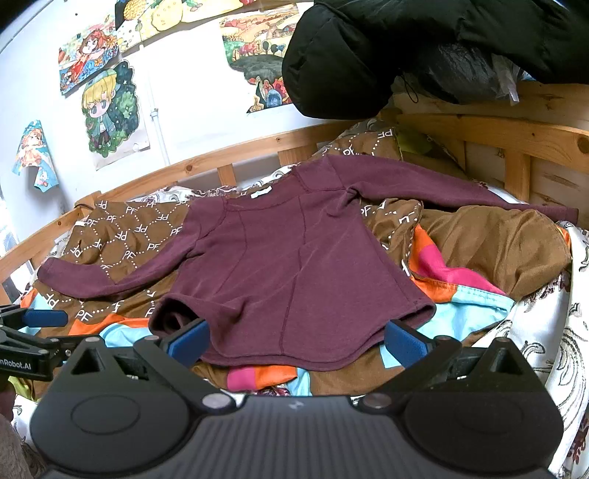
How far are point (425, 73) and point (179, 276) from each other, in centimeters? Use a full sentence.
Point (425, 73) and point (179, 276) sit about 56.9 centimeters from each other.

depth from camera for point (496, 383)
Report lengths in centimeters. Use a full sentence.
The camera is separated from point (496, 383) by 5.2 centimeters.

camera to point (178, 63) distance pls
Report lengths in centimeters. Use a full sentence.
The estimated depth of point (178, 63) from the camera is 64.1 centimeters.

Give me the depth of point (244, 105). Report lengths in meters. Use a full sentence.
Looking through the camera, point (244, 105) is about 0.732 meters away.

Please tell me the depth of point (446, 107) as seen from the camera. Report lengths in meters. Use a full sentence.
From where the picture was taken, point (446, 107) is about 0.458 meters away.

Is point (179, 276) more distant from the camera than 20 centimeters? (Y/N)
Y

